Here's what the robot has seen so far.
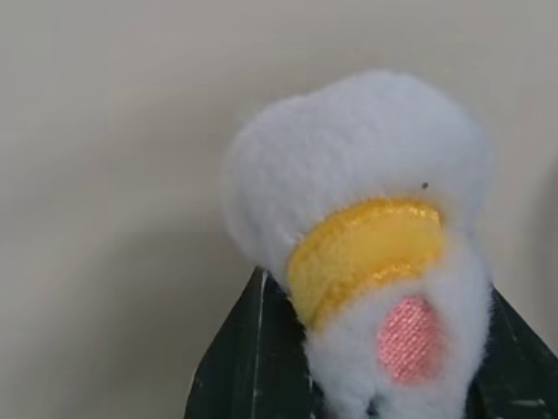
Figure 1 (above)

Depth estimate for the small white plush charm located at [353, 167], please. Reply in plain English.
It's 6.6 cm away.
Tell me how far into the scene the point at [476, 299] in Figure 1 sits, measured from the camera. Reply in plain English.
6.7 cm from the camera.
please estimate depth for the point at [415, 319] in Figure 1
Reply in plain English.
Looks like 6.2 cm.
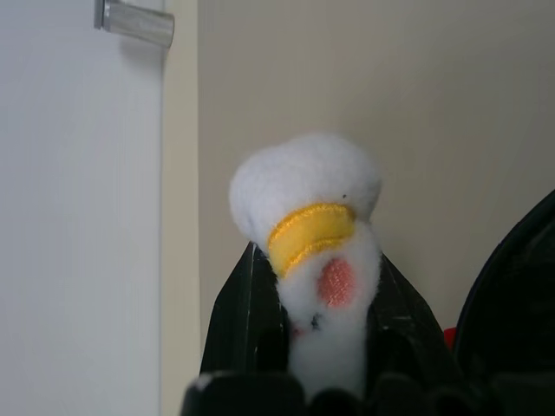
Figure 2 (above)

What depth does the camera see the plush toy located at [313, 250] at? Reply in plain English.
Looks like 5.9 cm.
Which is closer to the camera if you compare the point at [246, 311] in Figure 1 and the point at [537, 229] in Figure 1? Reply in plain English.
The point at [246, 311] in Figure 1.
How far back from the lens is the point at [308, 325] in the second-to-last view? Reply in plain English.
Roughly 6.6 cm from the viewpoint.
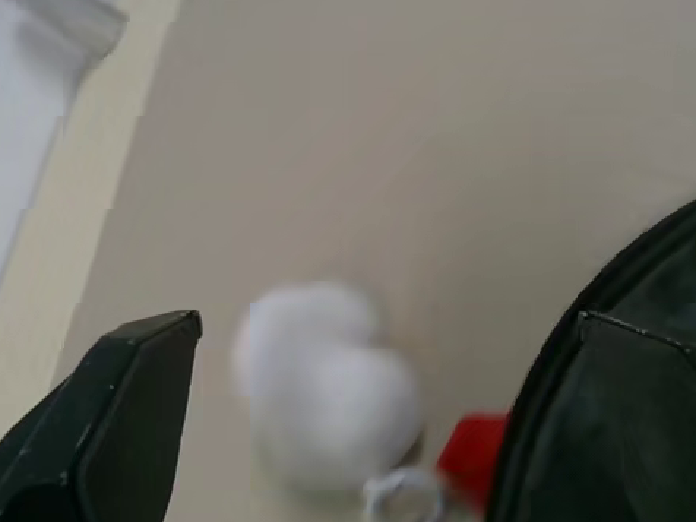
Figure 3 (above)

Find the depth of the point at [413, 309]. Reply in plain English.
It's about 19.2 cm away.
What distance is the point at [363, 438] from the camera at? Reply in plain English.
Its depth is about 18.0 cm.
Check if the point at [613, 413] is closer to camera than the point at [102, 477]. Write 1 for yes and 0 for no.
0
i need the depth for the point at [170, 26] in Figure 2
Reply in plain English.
About 50.5 cm.
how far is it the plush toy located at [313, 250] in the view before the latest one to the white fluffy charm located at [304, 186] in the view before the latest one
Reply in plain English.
My estimate is 1.2 cm.
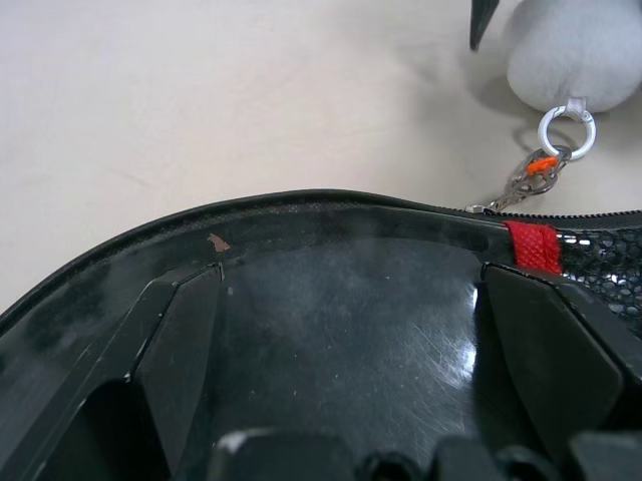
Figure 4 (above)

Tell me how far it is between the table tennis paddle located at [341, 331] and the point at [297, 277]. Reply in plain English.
roughly 1.9 cm
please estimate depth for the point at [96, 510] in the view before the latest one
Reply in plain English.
About 6.0 cm from the camera.
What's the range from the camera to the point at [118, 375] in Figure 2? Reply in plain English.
Estimated at 54.4 cm.
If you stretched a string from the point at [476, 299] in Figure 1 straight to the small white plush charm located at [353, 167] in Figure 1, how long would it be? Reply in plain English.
My estimate is 2.0 cm.
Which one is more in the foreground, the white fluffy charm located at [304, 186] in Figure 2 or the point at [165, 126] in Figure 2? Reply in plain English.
The white fluffy charm located at [304, 186] in Figure 2, by the look of it.
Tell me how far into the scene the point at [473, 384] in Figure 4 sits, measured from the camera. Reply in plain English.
The depth is 9.1 cm.
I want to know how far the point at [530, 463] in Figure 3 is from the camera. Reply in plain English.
Somewhere near 14.3 cm.
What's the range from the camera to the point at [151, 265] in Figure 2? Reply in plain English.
That's 57.5 cm.
